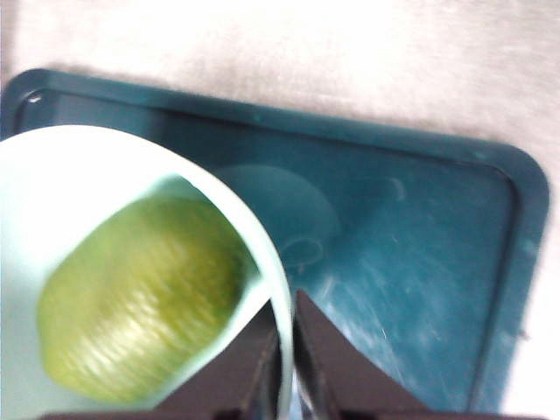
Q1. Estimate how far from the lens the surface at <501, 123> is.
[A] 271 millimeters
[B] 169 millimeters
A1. B

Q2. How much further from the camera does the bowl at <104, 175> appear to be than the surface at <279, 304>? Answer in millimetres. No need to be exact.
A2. 20 millimeters.

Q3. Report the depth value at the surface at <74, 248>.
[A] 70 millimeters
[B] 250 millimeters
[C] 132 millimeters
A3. C

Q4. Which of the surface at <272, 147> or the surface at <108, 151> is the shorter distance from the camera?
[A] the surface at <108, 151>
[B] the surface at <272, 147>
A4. A

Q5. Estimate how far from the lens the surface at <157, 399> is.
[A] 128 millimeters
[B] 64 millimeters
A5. A

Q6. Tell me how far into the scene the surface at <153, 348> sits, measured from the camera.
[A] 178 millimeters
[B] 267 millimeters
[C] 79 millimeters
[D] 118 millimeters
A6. D

